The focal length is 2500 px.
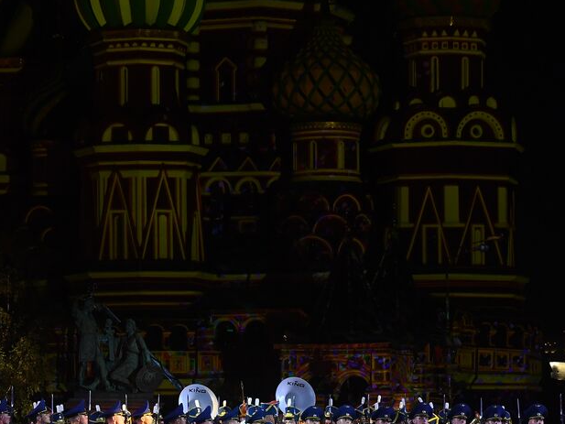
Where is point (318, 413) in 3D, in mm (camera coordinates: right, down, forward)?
(549, 3095, 38367)

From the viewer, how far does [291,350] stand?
76.0m

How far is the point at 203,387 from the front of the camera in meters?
50.8

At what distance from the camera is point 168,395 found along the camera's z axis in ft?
250

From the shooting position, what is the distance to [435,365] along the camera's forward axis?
78694 mm

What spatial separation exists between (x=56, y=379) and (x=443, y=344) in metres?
12.8

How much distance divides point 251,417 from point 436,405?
34477 mm

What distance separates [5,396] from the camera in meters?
63.3

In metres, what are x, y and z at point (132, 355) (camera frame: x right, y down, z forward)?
(-4.10, 3.93, 68.22)

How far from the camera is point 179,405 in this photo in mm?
36109

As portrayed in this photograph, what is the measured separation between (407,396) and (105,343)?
9.97 meters

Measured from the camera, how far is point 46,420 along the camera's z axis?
30.8 m

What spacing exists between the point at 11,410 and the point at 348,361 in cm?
4408

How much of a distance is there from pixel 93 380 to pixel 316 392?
8551mm

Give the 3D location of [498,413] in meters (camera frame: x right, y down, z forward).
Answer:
(2.77, 2.58, 32.04)

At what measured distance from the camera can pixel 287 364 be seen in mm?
76048

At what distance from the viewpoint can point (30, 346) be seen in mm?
65896

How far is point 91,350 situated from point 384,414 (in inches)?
1395
